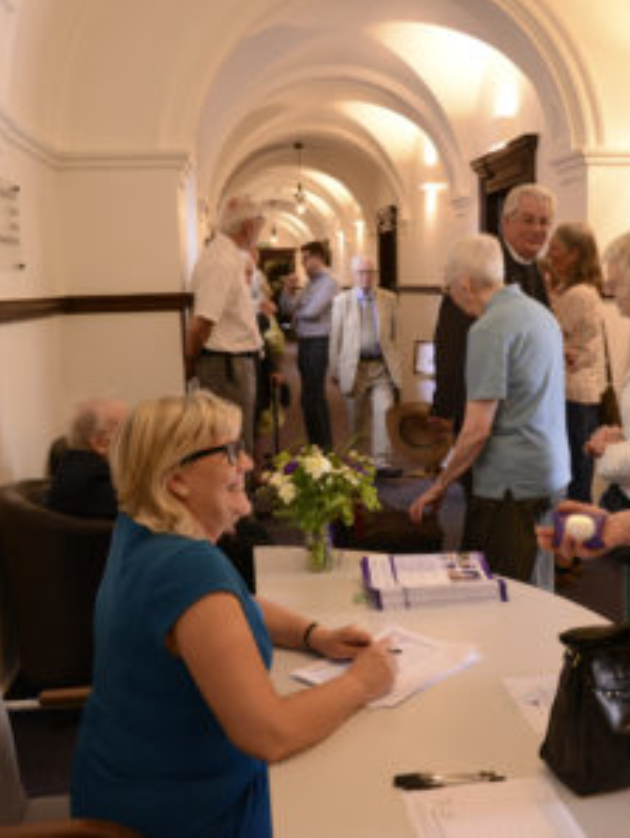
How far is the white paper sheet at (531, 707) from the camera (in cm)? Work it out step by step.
Edges: (540, 674), (540, 738)
Actual span ≈ 11.6 cm
Span in pixels = 738 − 674 = 64 px
Focal length ≈ 860 px
Depth = focal length × actual span ÷ span in pixels = 860 × 11.6 ÷ 64 = 155.9 cm
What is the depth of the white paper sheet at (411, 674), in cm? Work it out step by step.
Edges: (291, 677), (478, 654)
Actual span ≈ 37.3 cm
Span in pixels = √((478 − 291)² + (677 − 654)²) = 188 px
Depth = focal length × actual span ÷ span in pixels = 860 × 37.3 ÷ 188 = 170.6 cm
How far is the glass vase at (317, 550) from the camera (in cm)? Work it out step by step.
Edges: (317, 528), (322, 571)
Actual span ≈ 11.8 cm
Span in pixels = √((322 − 317)² + (571 − 528)²) = 43 px
Depth = focal length × actual span ÷ span in pixels = 860 × 11.8 ÷ 43 = 236.0 cm
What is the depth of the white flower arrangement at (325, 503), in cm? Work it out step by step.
Edges: (262, 475), (328, 566)
Actual span ≈ 29.2 cm
Span in pixels = √((328 − 262)² + (566 − 475)²) = 112 px
Depth = focal length × actual span ÷ span in pixels = 860 × 29.2 ÷ 112 = 224.2 cm
